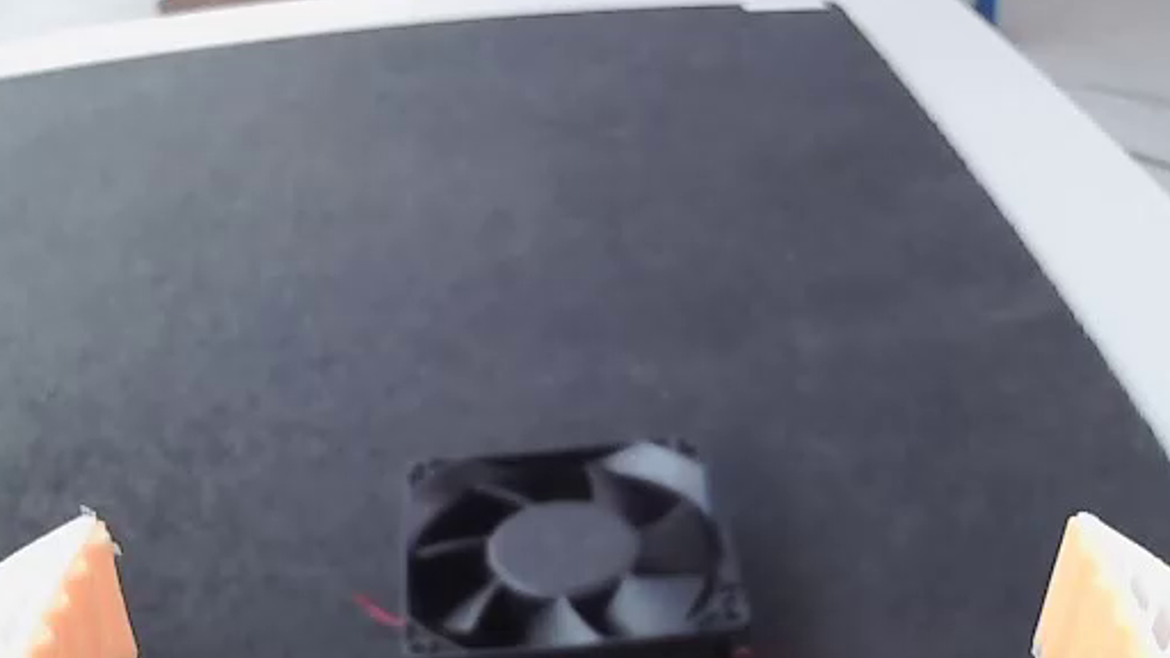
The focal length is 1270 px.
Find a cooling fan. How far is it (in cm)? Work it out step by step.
Pixel: (577, 595)
Edges: (405, 601), (737, 570)
Apparent size = sqrt((737 - 405)**2 + (601 - 570)**2) = 333 px
True size ~ 9.2 cm
Depth = focal length * true size / apparent size = 1270 * 9.2 / 333 = 35.1 cm
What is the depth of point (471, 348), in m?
0.516
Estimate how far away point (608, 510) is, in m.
0.372
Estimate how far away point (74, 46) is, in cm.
100.4
